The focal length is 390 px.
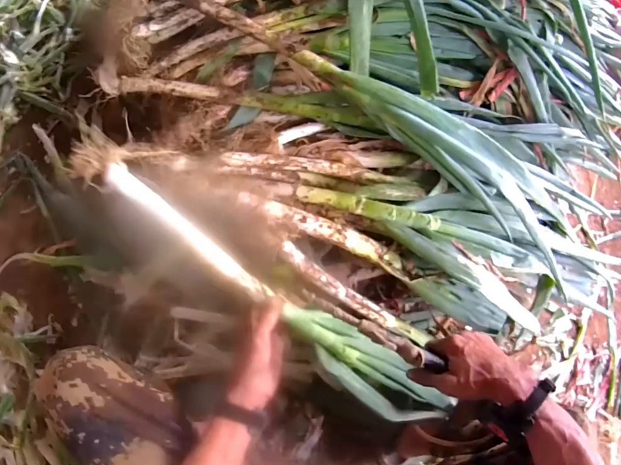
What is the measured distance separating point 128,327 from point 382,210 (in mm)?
628

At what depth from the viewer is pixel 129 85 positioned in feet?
1.803

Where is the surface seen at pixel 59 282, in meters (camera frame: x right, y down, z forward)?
(-0.622, 0.118, 0.812)

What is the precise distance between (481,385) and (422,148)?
0.314 metres

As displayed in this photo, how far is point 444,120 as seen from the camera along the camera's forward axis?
0.480 metres

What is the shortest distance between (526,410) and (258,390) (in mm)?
321

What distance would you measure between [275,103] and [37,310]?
76.9cm

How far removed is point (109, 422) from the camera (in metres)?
0.344

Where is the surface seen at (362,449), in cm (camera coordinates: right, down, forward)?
(13.4, 48.6, 77.4)

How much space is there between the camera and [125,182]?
15.80 inches

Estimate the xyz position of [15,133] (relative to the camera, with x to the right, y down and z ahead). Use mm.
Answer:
(-936, -352, 957)

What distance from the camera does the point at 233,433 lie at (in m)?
0.402

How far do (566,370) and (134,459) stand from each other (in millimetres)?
1034

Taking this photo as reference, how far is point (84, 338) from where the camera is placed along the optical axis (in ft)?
2.595

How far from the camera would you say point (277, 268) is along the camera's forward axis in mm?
514

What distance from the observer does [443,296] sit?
58.5cm

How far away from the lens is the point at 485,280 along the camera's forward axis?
20.75 inches

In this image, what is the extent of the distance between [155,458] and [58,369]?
15.4 cm
